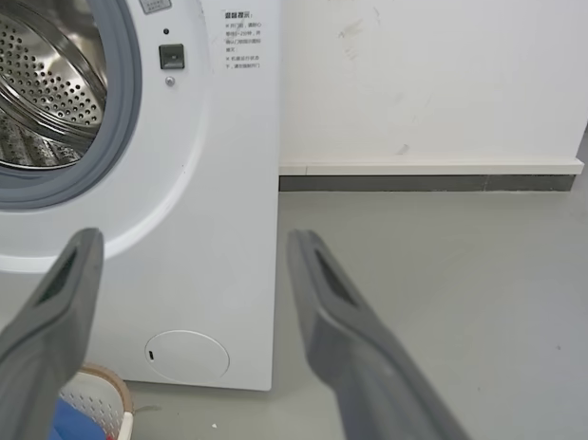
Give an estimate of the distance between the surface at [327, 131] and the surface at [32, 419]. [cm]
105.5 cm
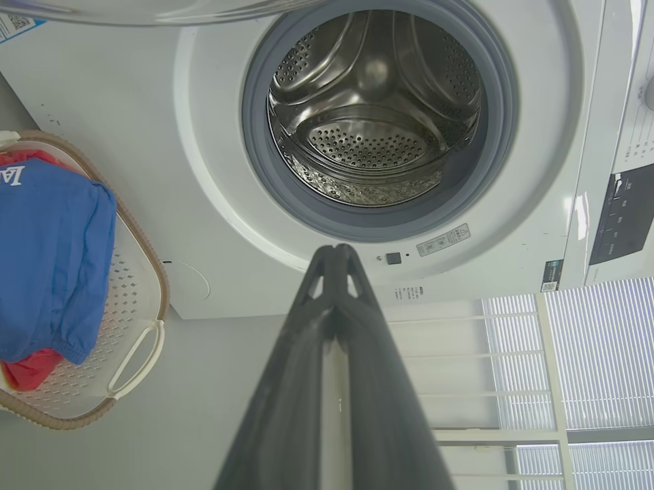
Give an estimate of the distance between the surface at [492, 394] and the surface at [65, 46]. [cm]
184.9 cm
